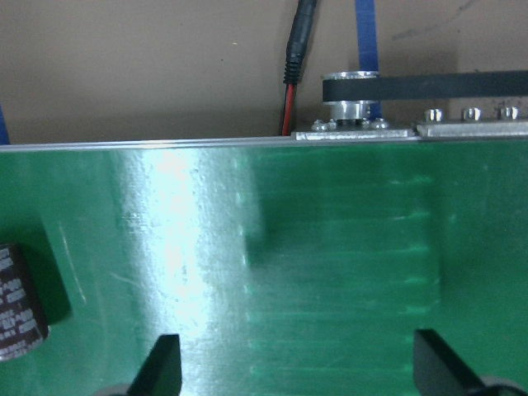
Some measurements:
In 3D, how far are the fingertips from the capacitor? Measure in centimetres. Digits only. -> 14.1
